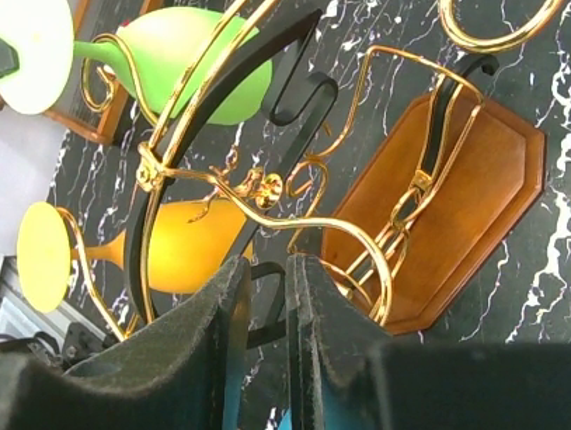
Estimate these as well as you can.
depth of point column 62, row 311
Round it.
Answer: About 0.80 metres from the camera.
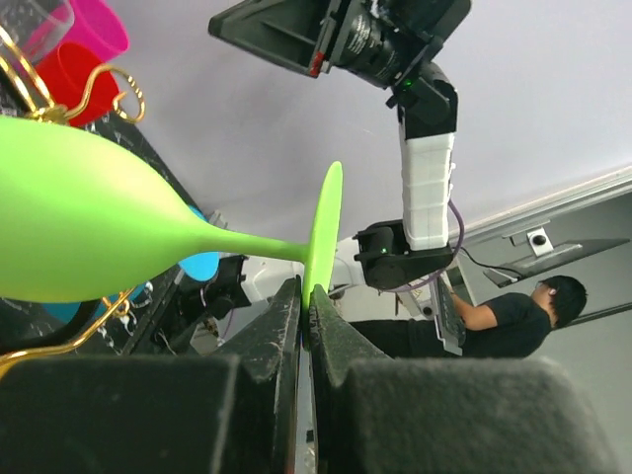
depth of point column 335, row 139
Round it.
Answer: About 0.78 metres from the camera.
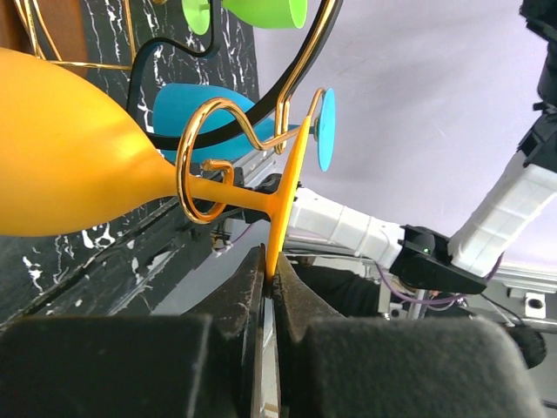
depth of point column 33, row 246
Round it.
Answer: About 0.32 metres from the camera.
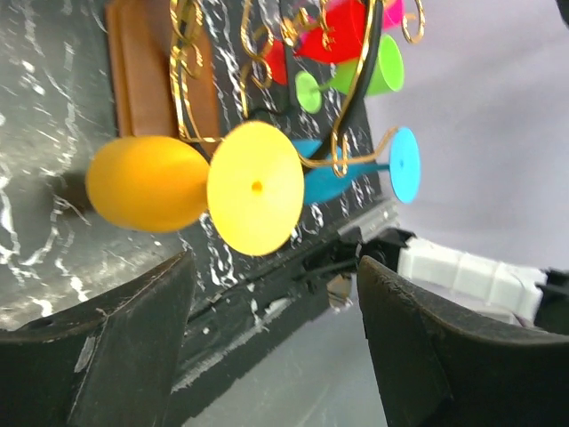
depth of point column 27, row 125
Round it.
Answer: About 0.32 metres from the camera.
